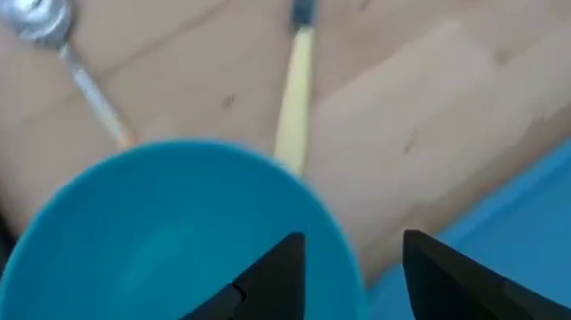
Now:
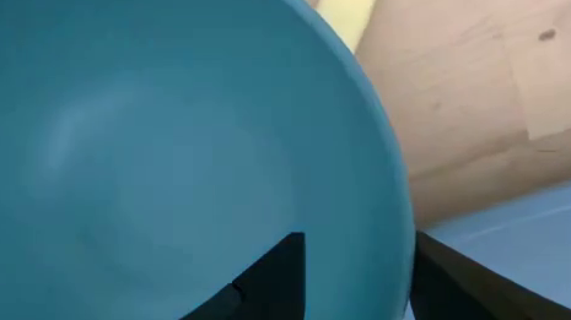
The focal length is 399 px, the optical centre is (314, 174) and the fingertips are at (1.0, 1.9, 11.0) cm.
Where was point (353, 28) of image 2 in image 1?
[297, 160]
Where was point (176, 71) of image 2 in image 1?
[187, 218]
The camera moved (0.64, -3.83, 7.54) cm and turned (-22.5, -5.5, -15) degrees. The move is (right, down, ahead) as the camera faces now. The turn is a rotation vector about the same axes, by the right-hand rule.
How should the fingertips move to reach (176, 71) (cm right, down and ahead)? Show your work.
Same point in image 1: (187, 218)
Lens distortion: small
With the camera's turn undone = (187, 218) rotated by (22.5, 5.5, 15) degrees = (237, 30)
Disparity in x = 237 - 176 = 61 px
Pixels from centre = 237 - 314 = -77 px
Depth = (focal length * move right - pixels from centre * move ahead) / disparity = (399 * 0.64 - (-77) * 7.54) / 61 = (255.36 - (-580.58)) / 61 = 835.94 / 61 = 13.7 cm
Right of the camera = (x - centre x) * depth / focal length = (176 - 314) * 13.7 / 399 = -4.7 cm
Down from the camera = (y - centre y) * depth / focal length = (71 - 174) * 13.7 / 399 = -3.5 cm
From the fingertips = (right, down, depth) - fingertips = (-4.7, -3.5, 13.7) - (1.0, 1.9, 11.0) = (-5.7, -5.4, 2.7) cm
Between the fingers? no
